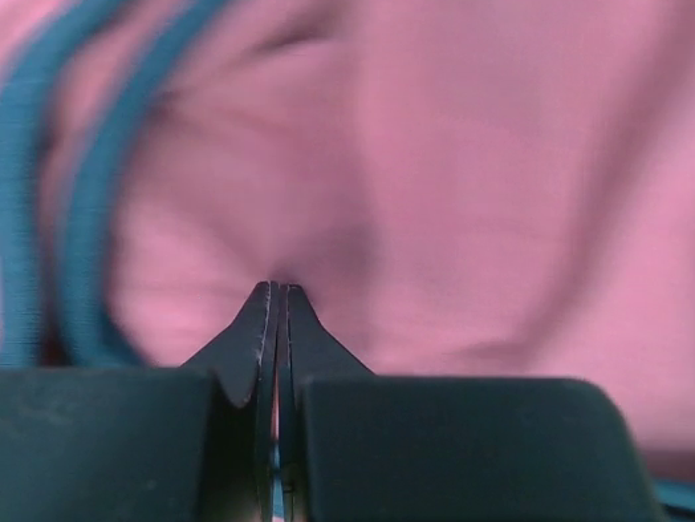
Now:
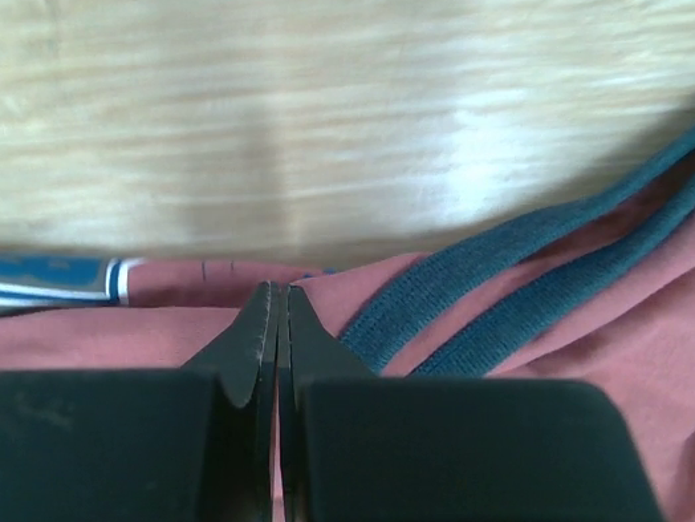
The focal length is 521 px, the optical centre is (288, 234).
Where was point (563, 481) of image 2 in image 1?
on the gripper
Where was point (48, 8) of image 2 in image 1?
out of view
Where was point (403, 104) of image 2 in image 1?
out of view
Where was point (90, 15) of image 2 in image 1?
out of view
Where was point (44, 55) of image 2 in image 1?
out of view
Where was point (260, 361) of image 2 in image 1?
on the gripper
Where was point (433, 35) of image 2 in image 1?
out of view
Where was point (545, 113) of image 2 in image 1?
out of view
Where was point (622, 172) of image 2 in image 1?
out of view
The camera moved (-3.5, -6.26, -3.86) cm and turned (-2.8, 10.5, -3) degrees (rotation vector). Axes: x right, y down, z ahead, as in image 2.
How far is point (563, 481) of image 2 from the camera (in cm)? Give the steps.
Same point in image 1: it moves with the camera, so can't triangulate
Depth by eye ≈ 3.0 cm
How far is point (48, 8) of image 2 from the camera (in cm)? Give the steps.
Same point in image 1: out of view, so can't triangulate
Depth by eye ≈ 15.6 cm
